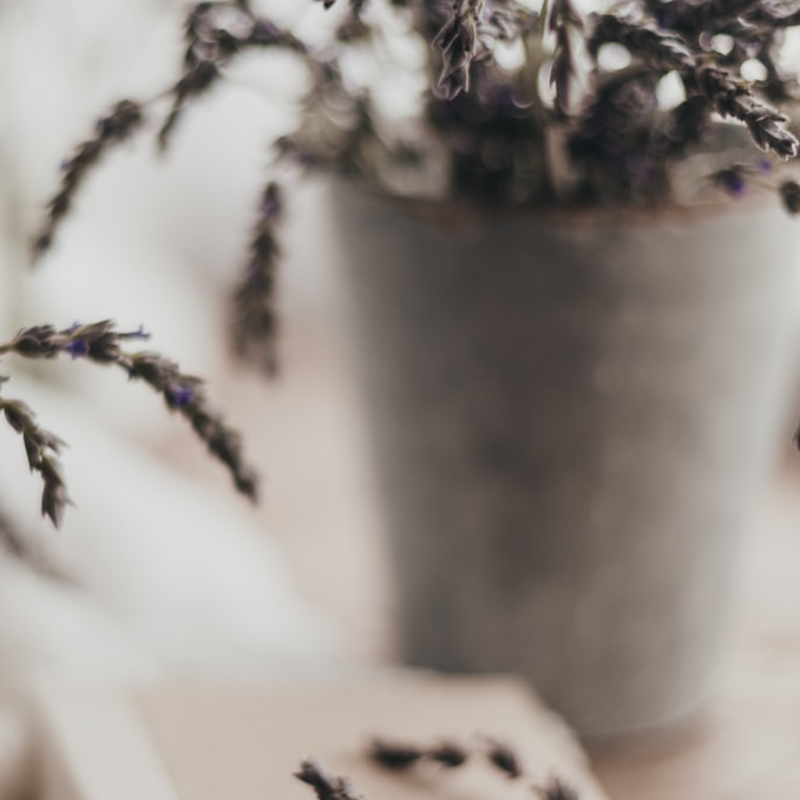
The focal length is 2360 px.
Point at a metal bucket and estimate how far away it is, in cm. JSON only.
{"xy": [572, 433], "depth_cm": 73.9}
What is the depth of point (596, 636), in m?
0.771
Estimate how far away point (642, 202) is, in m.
0.715
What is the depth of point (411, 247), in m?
0.730
